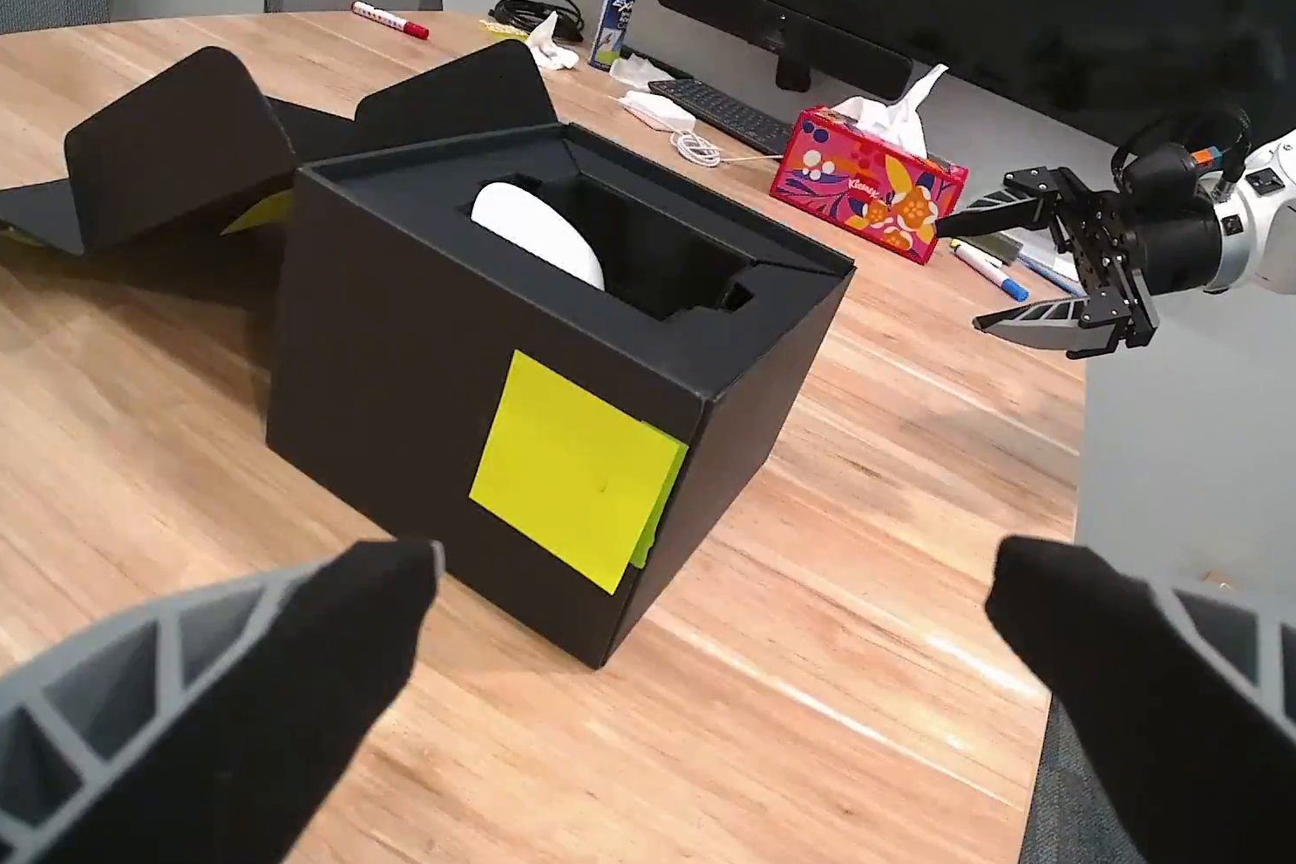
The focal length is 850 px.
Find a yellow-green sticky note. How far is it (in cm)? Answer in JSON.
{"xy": [571, 472], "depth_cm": 34.3}
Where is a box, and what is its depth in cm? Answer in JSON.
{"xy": [842, 173], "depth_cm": 108.8}
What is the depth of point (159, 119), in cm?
37.7
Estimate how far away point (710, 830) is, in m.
0.325
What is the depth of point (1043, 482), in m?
0.685
